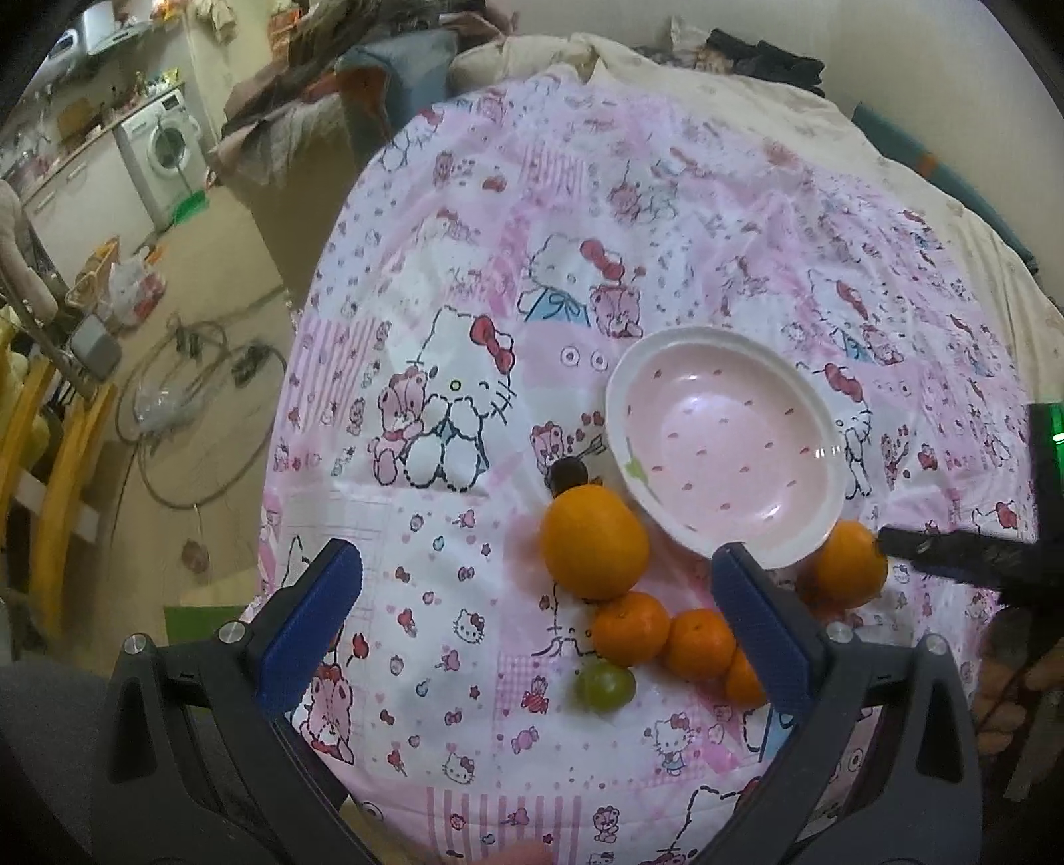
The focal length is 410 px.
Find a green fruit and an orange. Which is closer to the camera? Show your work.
Green fruit: pixel (604, 686), depth ≈ 17.7 cm
Orange: pixel (592, 541), depth ≈ 19.8 cm
Compare the depths: 17.7 < 19.8
Closer: green fruit
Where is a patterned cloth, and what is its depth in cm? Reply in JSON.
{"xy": [548, 220], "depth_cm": 39.8}
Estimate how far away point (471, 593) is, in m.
0.208
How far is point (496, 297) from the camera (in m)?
0.315
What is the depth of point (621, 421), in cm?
26.8
